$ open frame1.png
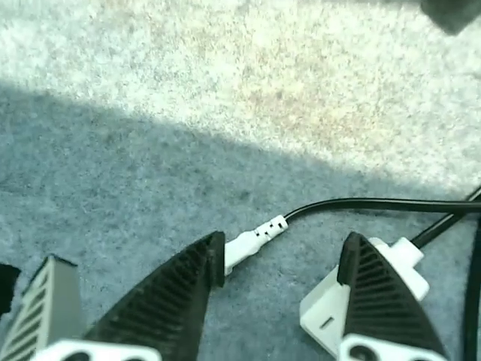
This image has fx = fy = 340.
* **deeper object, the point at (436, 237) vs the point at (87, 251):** the point at (87, 251)
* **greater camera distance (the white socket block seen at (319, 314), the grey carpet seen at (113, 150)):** the grey carpet
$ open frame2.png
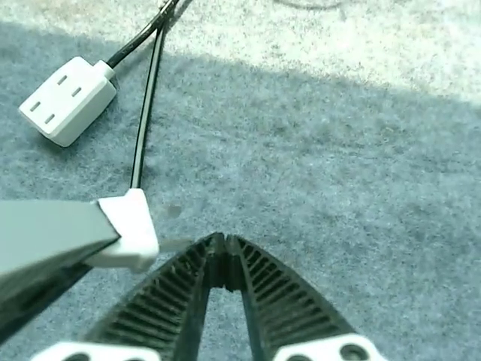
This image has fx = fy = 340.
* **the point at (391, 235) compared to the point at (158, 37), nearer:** the point at (391, 235)
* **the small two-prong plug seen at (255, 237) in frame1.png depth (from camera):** 6.2 in
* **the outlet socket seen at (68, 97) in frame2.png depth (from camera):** 7.8 in
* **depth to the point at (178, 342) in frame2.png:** 3.1 in
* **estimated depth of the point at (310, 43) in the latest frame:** 8.9 in
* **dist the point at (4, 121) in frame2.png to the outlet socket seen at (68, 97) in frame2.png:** 2.2 in
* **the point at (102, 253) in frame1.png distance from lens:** 7.2 in
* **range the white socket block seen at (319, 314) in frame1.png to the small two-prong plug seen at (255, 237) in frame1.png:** 1.7 in
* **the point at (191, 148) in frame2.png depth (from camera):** 8.3 in
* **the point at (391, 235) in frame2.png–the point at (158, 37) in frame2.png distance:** 7.6 in
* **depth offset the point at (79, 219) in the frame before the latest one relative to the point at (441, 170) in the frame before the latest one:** 1.4 in
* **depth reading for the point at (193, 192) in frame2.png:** 8.0 in
